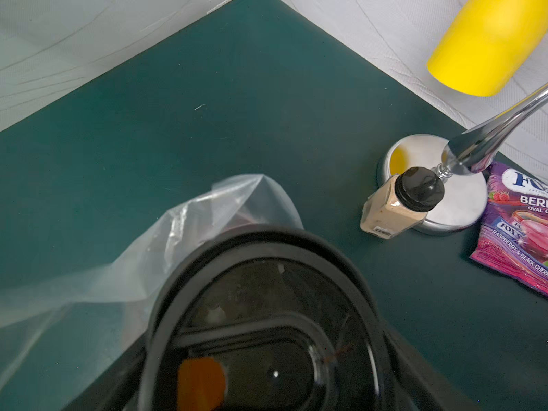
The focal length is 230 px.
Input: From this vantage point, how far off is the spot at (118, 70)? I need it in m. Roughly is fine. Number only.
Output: 0.41
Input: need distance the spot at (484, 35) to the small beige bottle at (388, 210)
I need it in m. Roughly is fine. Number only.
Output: 0.18
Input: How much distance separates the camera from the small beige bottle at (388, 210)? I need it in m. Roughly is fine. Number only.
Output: 0.27
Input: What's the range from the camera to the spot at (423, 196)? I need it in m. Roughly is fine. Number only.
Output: 0.24
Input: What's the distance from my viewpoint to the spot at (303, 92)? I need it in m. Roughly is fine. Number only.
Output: 0.42
